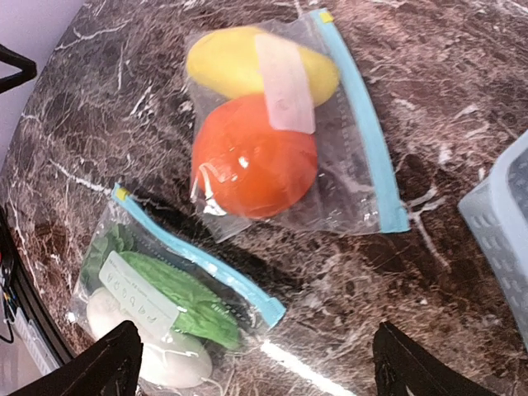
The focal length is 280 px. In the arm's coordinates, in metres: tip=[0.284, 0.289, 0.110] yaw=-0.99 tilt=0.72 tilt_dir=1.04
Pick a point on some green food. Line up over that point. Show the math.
Green food: at (208, 319)
Where the gripper would land: (310, 299)
Gap right in the picture ≈ -0.061 m
Gap up in the picture ≈ -0.013 m
Picture right, in the arm's axes = (cos(yaw), sin(yaw)) = (cos(-0.99), sin(-0.99)) = (0.549, -0.836)
Picture up, in the arm's axes = (-sin(yaw), cos(yaw)) = (0.836, 0.549)
Move = gap right × picture right + gap up × picture up = -0.061 × (0.549, -0.836) + (-0.013) × (0.836, 0.549) = (-0.044, 0.044) m
Goal = tip + move = (0.284, 0.289) + (-0.044, 0.044) = (0.240, 0.333) m
Distance to move = √((-0.044)² + 0.044²) = 0.062 m
Lined up before the move (within 0.02 m)? 0.062 ≥ 0.02, so no
